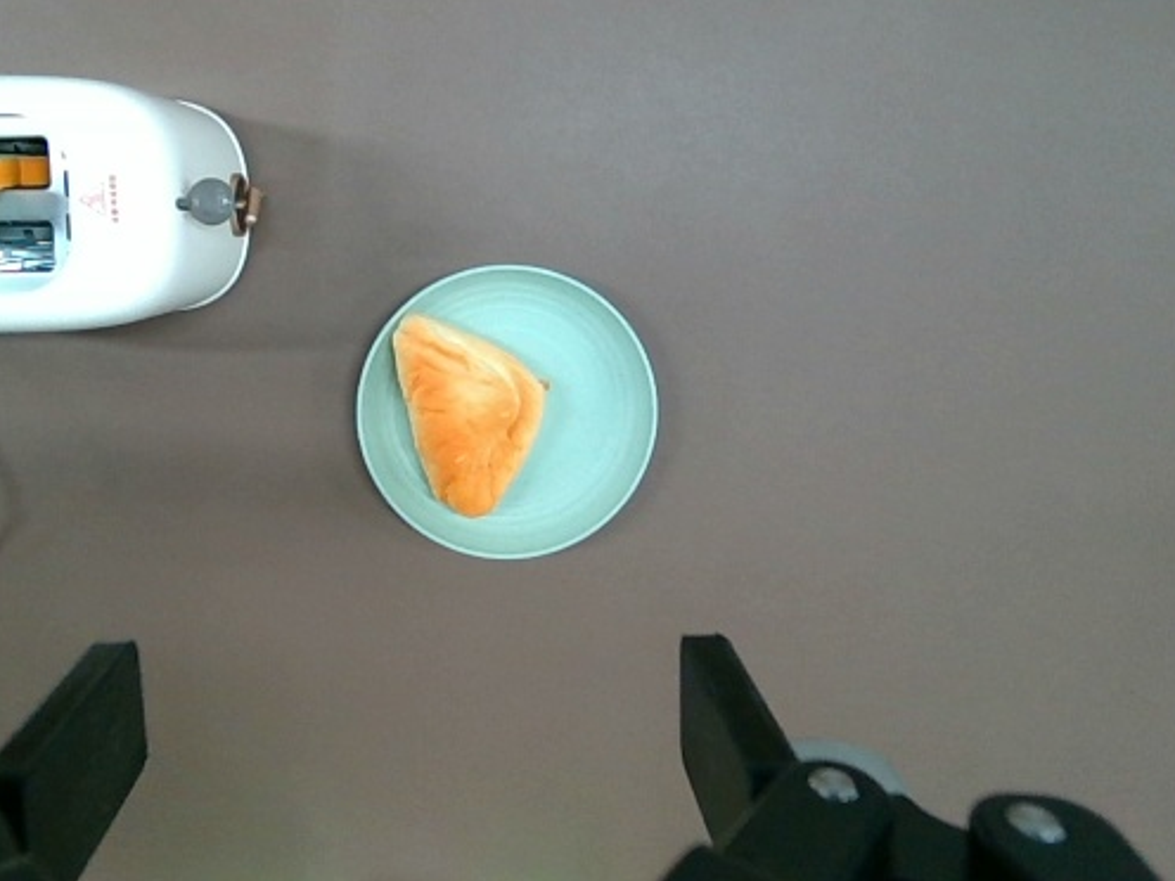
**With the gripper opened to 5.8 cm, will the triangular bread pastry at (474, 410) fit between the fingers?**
no

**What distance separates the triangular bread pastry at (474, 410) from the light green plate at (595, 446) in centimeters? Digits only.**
9.7

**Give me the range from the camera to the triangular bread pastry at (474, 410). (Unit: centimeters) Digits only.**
58.7

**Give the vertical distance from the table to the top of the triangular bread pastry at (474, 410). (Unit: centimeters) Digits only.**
4.6

